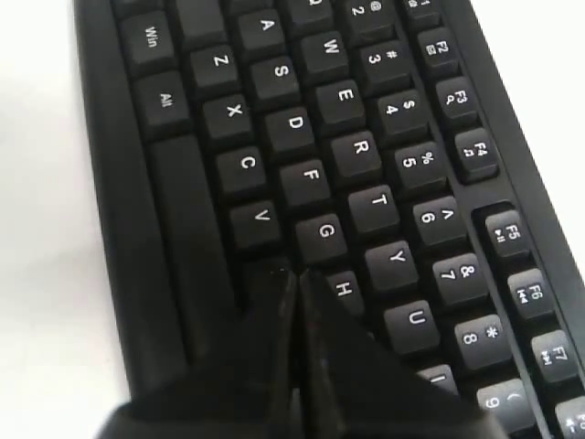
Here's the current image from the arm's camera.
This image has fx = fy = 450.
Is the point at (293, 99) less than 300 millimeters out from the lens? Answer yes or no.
Yes.
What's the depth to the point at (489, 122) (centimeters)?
Estimated at 15.4 centimeters.
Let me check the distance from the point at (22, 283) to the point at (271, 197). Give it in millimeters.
90 millimeters or so.
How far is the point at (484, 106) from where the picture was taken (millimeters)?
Maybe 155 millimeters.
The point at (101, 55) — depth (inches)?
Estimated at 6.3 inches.
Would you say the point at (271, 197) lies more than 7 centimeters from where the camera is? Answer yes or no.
Yes.
